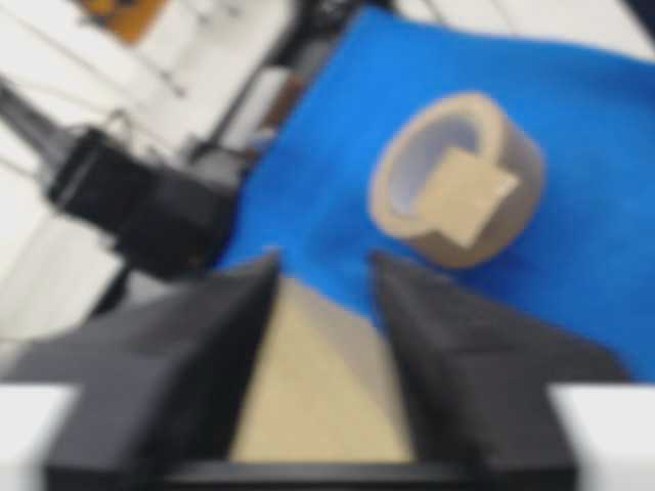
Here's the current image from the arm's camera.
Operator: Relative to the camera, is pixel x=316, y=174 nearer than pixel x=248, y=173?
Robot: Yes
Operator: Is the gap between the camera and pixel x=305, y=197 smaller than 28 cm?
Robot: No
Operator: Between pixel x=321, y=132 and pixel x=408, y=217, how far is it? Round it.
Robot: 24 cm or so.
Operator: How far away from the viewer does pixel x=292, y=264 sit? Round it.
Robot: The depth is 56 cm.
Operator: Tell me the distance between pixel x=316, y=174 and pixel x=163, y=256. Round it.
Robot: It comes to 20 cm.
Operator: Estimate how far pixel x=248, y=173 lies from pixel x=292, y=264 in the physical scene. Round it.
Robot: About 19 cm apart.
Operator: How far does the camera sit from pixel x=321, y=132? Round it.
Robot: Maybe 63 cm.
